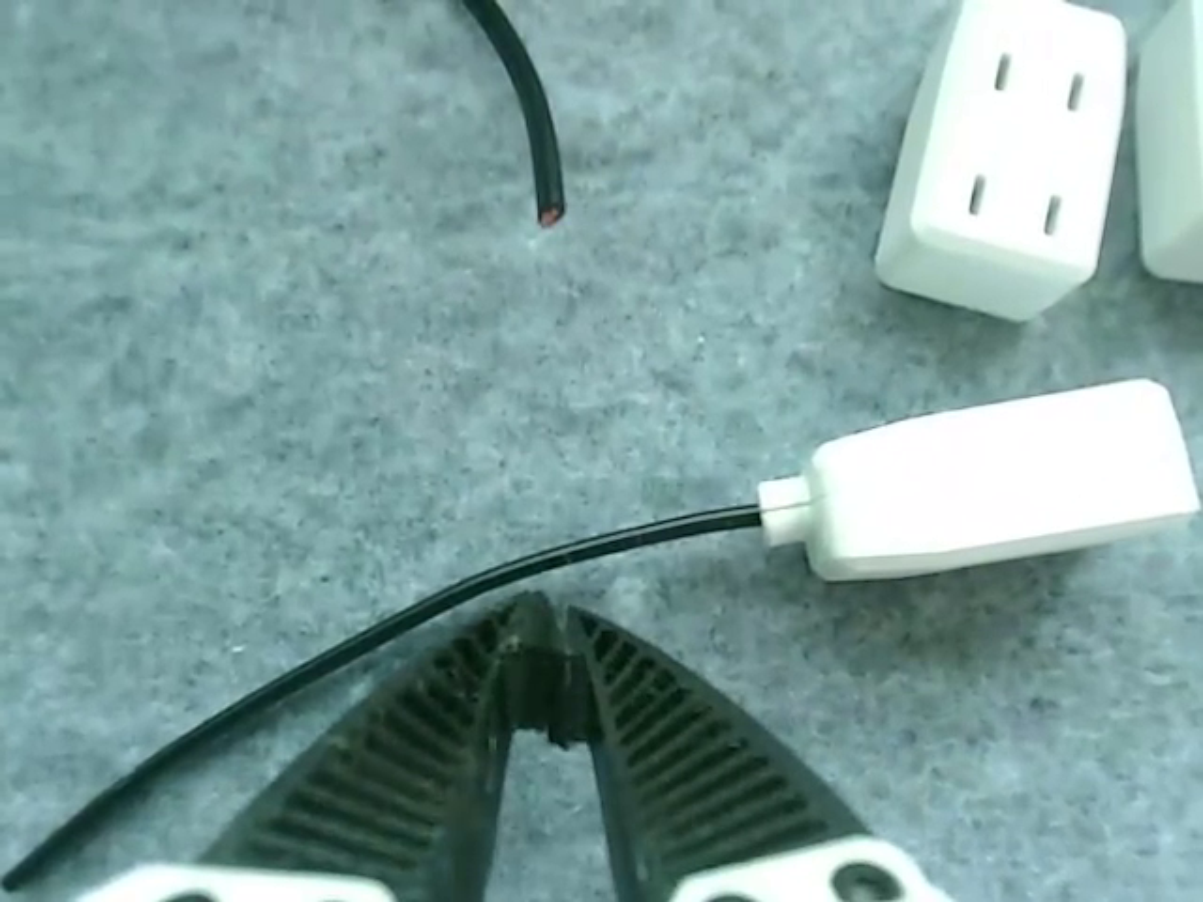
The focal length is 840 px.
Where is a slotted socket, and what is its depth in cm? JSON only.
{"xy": [1006, 153], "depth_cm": 13.2}
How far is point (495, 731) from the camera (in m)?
0.100
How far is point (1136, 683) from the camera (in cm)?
13.5
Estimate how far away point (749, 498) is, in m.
0.142
